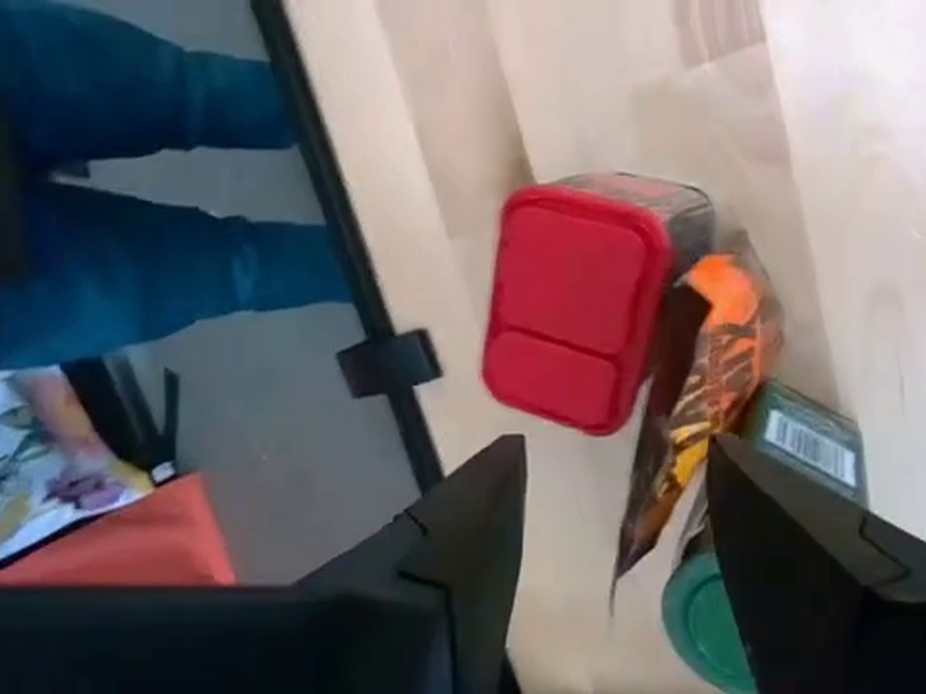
What's the spacing between the jaw tips and the green-lidded jar seen at x=707, y=621, in cm? Answer in a sentence.

That's about 7.0 cm.

What's the spacing between the jaw tips and the brown packet seen at x=710, y=394, in cm? Answer in a sentence.

That's about 7.1 cm.

What's the spacing between the jaw tips and the red tin seen at x=579, y=305, in cm? Answer in a sentence.

That's about 6.5 cm.

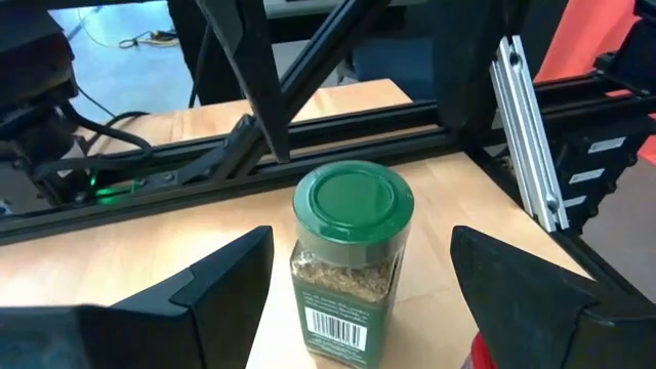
What's the spacing between the jaw tips and the round green-lidded jar seen at x=353, y=255, in cm? Answer in a sentence.

That's about 0.5 cm.

What's the spacing between the jaw tips and the black frame rail seen at x=306, y=154, in cm? Answer in a sentence.

That's about 19.5 cm.

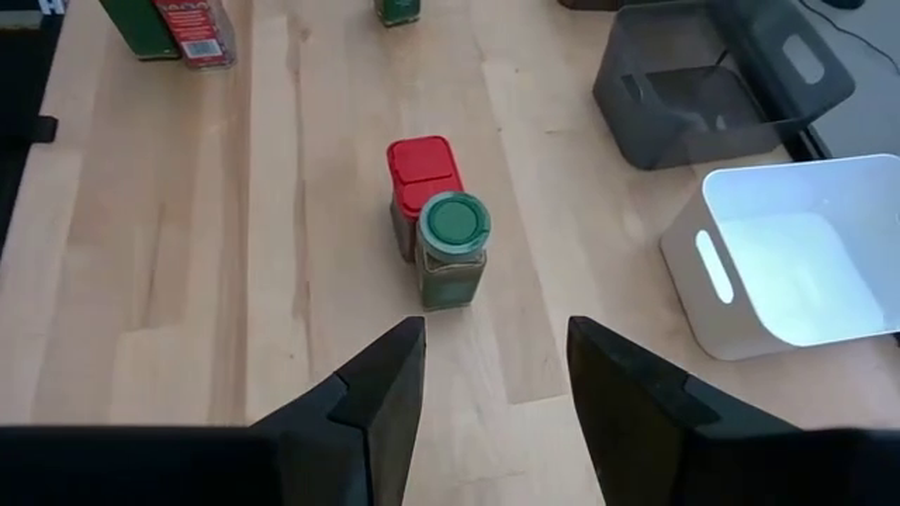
What's the spacing between the jaw tips and the tin seen at x=421, y=177, in cm? Answer in a sentence.

That's about 22.6 cm.

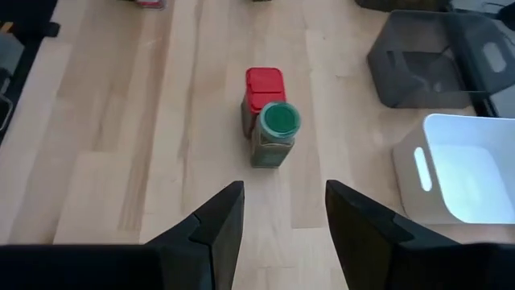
What's the spacing between the jaw tips and the green-lidded jar seen at x=278, y=129, in cm? Answer in a sentence.

That's about 16.6 cm.

